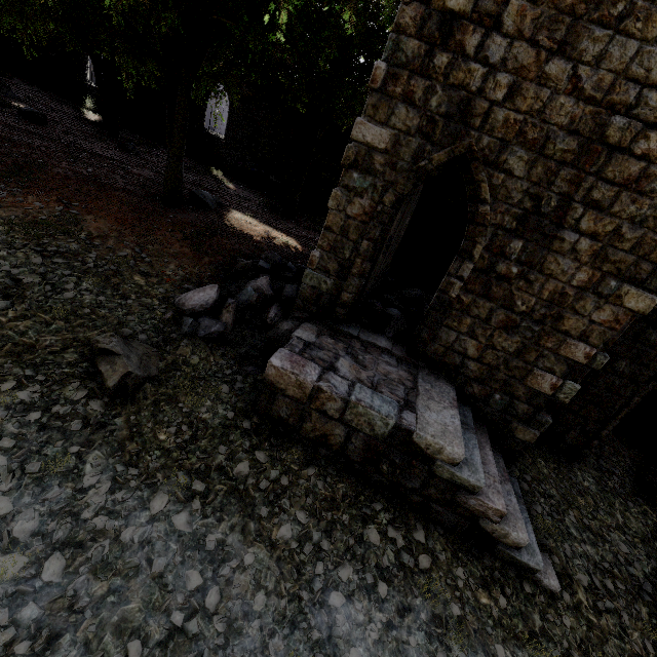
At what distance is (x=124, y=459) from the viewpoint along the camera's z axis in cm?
469

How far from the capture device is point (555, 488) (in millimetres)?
7332

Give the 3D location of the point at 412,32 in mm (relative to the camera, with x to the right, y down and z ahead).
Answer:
(1342, -4751, 5270)

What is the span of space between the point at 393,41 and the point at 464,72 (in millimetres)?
1262

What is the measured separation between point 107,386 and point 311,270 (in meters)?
4.27

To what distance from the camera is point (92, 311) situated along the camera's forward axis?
6320 mm

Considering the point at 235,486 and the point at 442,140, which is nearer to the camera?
the point at 235,486

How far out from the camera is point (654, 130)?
4.95 meters

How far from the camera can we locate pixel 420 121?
5668 millimetres

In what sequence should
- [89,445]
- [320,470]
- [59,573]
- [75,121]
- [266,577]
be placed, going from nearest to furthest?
[59,573] < [266,577] < [89,445] < [320,470] < [75,121]

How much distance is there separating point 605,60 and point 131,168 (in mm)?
13756

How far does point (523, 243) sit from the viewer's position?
5.93 metres

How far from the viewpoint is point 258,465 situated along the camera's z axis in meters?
5.32

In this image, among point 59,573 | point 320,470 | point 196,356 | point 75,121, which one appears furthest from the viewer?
point 75,121

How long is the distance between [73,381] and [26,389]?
1.83ft

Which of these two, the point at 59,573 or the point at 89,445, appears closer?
the point at 59,573

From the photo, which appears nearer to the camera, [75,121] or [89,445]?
[89,445]

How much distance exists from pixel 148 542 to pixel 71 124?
714 inches

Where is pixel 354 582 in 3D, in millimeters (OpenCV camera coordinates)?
(365, 3547, 4586)

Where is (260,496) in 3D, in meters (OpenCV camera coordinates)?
(-1.04, 2.55, 4.99)

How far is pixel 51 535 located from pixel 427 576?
5.07 meters

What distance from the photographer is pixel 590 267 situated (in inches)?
228

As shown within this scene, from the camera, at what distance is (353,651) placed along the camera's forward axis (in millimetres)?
4027
